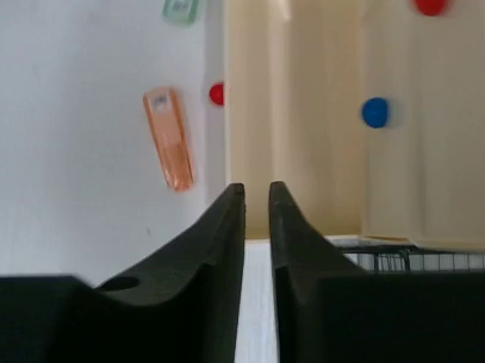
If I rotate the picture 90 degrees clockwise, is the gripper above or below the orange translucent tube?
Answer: Below.
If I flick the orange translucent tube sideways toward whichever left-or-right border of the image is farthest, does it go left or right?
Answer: Right.
